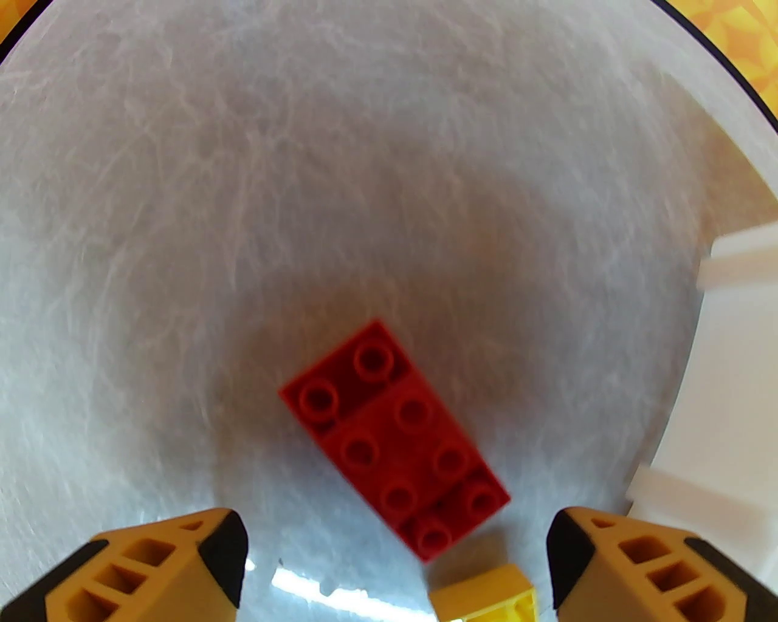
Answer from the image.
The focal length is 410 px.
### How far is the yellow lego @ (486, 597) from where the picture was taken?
10.2 cm, roughly.

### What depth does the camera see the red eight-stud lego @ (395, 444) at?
About 9.9 cm.

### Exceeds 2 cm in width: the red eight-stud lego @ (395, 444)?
Yes.

